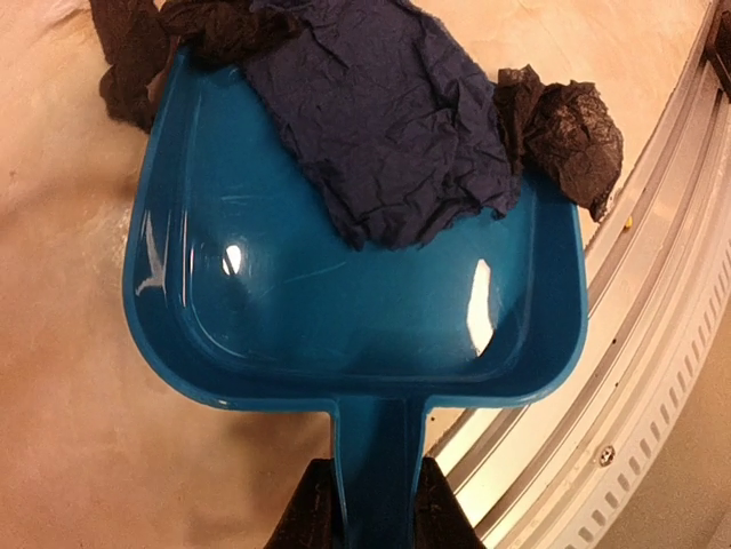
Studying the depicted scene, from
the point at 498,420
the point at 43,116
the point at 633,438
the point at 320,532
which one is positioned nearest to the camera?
the point at 320,532

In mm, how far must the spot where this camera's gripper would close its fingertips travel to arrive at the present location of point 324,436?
24

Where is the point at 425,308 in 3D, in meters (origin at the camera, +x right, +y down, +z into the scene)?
(0.016, 0.009, 0.110)

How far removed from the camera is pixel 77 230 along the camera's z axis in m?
0.091

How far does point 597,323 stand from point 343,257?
0.373ft

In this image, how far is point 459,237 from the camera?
0.375 feet

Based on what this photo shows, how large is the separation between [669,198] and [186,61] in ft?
0.732

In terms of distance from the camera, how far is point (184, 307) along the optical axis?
95mm

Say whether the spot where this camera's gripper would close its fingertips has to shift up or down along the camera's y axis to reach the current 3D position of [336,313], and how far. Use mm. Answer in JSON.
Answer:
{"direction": "up", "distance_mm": 41}

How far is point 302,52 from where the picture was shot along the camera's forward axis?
0.321ft

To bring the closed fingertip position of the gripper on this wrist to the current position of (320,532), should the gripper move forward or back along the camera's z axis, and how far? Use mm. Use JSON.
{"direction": "back", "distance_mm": 29}

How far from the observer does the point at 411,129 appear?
0.328 ft

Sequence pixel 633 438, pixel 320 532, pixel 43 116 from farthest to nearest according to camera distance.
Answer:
1. pixel 633 438
2. pixel 43 116
3. pixel 320 532

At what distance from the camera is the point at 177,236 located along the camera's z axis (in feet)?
0.309

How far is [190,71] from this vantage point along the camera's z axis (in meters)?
0.091

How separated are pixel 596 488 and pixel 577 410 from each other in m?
0.049

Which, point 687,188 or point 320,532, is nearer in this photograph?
point 320,532

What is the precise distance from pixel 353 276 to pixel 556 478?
0.124m

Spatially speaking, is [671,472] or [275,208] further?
[671,472]

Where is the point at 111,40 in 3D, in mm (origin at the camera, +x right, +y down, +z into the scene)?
(-76, -70, 89)

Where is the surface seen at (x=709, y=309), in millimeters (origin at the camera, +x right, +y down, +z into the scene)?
(207, 21, 181)

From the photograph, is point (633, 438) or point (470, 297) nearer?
point (470, 297)

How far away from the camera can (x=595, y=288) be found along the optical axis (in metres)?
0.149

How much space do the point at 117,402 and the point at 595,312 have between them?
0.175 meters

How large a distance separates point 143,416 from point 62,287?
4.3 centimetres

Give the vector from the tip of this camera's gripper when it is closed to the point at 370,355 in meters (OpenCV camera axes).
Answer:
(0.000, -0.030, 0.012)

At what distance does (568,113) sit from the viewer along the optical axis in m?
0.096
